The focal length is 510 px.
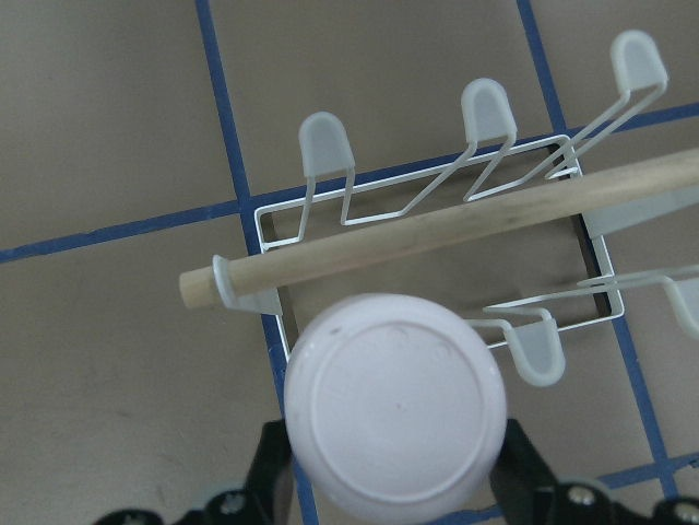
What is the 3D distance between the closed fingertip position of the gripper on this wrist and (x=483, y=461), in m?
0.036

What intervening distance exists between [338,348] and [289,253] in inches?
2.24

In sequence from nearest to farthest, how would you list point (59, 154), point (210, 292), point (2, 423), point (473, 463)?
point (473, 463) → point (210, 292) → point (2, 423) → point (59, 154)

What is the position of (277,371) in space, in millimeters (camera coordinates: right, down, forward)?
(-50, 74, 347)

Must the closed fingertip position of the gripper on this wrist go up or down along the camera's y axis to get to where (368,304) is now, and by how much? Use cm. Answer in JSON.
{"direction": "up", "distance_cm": 4.6}

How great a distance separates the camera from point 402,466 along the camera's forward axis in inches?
5.14

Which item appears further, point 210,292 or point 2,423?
point 2,423

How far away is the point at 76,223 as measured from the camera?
359mm

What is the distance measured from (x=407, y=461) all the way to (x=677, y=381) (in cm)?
30.5

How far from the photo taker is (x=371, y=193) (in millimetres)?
364

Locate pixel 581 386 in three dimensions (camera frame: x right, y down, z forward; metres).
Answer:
(0.158, 0.085, 0.348)

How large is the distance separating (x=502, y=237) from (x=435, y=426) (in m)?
0.250

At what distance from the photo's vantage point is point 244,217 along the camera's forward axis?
360 mm

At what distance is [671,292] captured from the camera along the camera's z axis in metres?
0.201

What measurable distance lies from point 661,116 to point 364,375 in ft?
1.172

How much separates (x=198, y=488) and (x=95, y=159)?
0.789 feet

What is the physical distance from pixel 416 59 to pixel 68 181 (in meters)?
0.268

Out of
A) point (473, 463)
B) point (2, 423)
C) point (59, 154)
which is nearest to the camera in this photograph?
point (473, 463)

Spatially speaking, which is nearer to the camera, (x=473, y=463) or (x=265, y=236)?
(x=473, y=463)

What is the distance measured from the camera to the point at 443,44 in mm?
379

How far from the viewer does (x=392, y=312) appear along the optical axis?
0.136 m

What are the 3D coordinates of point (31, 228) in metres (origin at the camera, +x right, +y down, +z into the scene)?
(-0.227, -0.024, 0.358)

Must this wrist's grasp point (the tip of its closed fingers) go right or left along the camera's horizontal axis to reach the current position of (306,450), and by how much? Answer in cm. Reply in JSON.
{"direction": "left", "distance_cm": 2.4}

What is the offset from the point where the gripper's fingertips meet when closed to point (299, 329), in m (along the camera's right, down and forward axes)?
(-0.048, -0.011, 0.190)

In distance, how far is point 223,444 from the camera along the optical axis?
34.1cm

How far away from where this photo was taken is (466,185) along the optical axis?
36.7cm

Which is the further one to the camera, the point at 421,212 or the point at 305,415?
the point at 421,212
